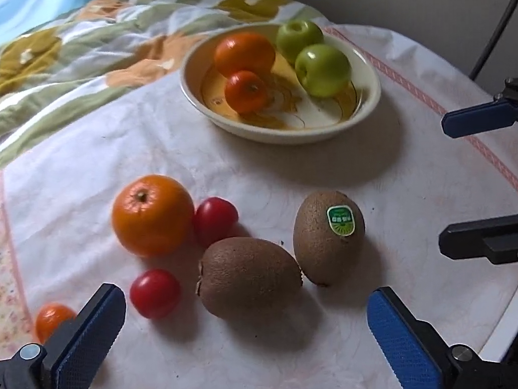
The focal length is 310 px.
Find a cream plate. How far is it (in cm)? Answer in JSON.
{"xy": [294, 119], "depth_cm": 27.7}
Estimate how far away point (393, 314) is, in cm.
8.8
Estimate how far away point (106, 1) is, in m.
0.851
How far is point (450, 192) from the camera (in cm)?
24.1
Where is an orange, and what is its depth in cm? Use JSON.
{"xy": [153, 211], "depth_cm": 18.4}
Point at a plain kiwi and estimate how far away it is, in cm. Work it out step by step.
Pixel: (244, 274)
Endpoints: (197, 283), (297, 265)
Span in pixels = sqrt((297 - 197)^2 + (283 - 265)^2) = 102 px
Real span: about 6.0 cm
Distance = focal length * real span / span in pixels = 310 * 6.0 / 102 = 18.2 cm
